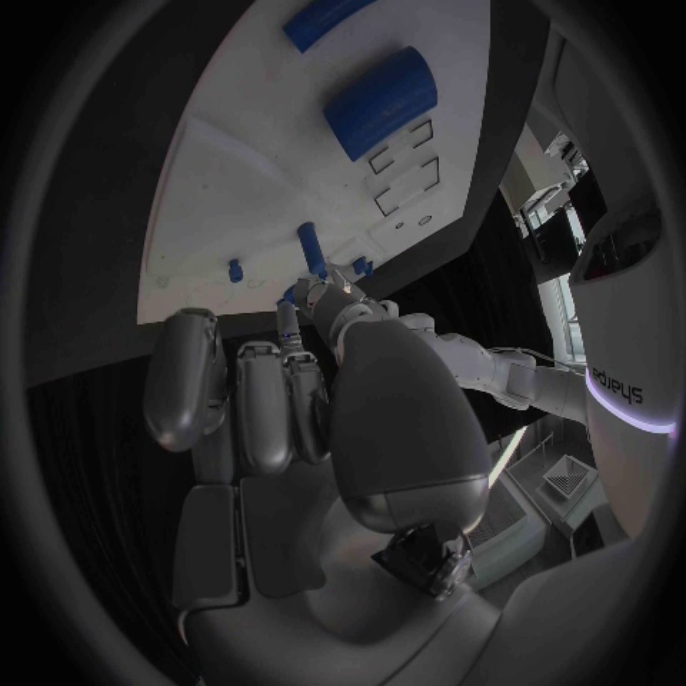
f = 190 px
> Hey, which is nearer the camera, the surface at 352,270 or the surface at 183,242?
The surface at 183,242.
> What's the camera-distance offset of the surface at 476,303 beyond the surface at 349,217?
104.5 centimeters.
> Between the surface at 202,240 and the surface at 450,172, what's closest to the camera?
The surface at 202,240.
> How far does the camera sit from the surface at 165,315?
18.3 centimeters.
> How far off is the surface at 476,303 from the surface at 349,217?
149.1 centimeters.
